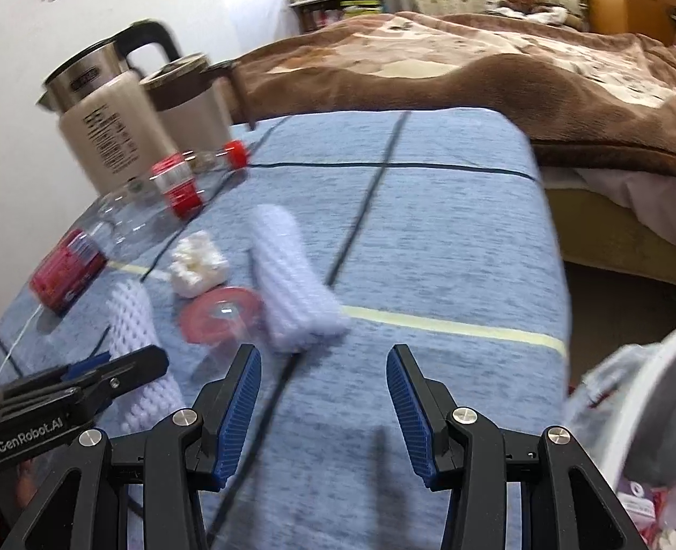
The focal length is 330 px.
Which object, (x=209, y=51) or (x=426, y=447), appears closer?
(x=426, y=447)

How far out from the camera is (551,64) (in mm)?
382

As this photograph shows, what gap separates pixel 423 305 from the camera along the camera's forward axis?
0.582ft

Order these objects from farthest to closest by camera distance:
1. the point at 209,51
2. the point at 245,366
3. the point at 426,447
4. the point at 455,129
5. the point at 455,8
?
1. the point at 455,8
2. the point at 209,51
3. the point at 455,129
4. the point at 245,366
5. the point at 426,447

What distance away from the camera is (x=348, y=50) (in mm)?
858

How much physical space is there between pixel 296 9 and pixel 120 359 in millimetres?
2658

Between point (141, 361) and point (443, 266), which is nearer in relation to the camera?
point (141, 361)

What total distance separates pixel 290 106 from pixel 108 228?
37.6 centimetres

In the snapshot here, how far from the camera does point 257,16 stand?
1.593 meters

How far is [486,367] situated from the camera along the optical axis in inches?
5.71

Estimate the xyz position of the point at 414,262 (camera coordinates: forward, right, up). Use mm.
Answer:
(199, 47, 7)

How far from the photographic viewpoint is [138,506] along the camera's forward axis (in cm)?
12.2

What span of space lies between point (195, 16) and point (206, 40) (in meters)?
0.158

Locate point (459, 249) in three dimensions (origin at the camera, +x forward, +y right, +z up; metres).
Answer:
(0.198, 0.077, 0.016)

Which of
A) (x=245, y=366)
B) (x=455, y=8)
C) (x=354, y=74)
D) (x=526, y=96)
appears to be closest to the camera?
(x=245, y=366)

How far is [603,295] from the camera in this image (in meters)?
0.480

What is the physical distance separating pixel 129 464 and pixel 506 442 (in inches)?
3.60

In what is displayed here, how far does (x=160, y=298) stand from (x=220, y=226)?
0.268ft

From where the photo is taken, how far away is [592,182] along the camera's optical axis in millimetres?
374

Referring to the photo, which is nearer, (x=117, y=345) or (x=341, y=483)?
(x=341, y=483)

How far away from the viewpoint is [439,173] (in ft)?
0.845

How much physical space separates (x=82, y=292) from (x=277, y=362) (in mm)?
240

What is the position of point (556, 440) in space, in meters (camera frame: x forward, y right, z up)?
(0.063, 0.057, -0.042)
